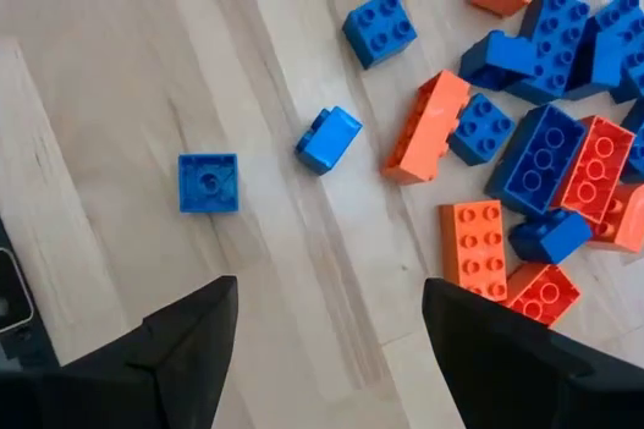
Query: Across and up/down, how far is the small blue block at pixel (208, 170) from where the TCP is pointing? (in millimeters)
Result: 62 mm left; 5 mm up
